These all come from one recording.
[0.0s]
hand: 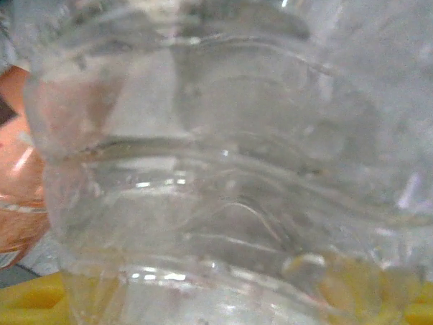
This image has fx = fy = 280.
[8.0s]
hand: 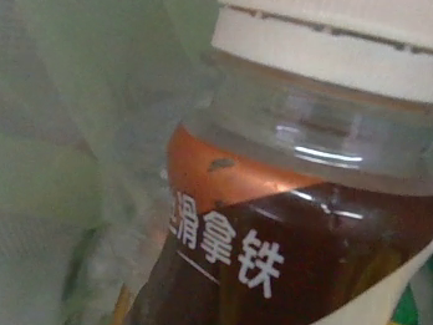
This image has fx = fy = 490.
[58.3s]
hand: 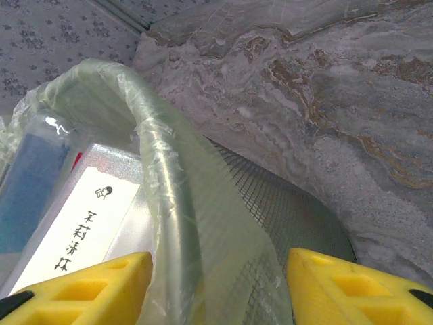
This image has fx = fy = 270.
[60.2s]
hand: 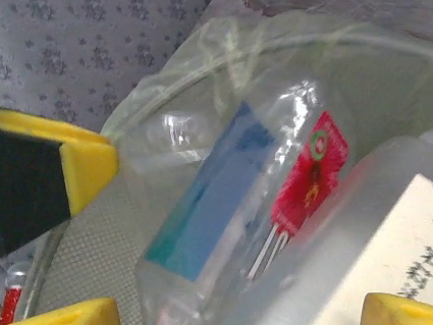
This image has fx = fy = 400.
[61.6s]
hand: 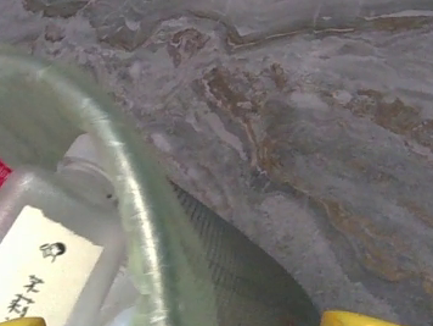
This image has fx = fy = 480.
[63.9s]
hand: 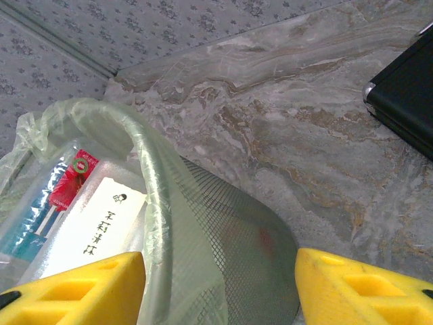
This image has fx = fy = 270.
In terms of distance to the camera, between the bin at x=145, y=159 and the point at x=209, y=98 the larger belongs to the point at x=209, y=98.
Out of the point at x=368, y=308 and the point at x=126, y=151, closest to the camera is the point at x=368, y=308.
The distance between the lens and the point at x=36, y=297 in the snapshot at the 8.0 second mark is 29.5 cm.
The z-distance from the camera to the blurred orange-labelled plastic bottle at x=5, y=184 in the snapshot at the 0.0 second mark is 10.6 cm.
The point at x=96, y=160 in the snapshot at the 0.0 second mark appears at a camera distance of 12.5 cm.
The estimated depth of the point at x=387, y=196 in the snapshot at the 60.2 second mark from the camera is 14.5 cm.
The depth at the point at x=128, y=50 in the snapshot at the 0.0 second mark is 12.8 cm.
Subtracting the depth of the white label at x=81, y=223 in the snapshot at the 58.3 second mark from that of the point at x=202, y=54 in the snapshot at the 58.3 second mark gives 42.0 cm.
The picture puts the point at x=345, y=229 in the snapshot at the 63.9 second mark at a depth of 33.1 cm.
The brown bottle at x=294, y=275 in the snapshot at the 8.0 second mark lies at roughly 6.1 cm from the camera.
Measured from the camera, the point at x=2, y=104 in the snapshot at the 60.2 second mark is 64.0 cm away.
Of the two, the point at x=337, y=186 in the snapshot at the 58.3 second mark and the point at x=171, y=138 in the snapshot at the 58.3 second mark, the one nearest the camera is the point at x=171, y=138 in the snapshot at the 58.3 second mark.
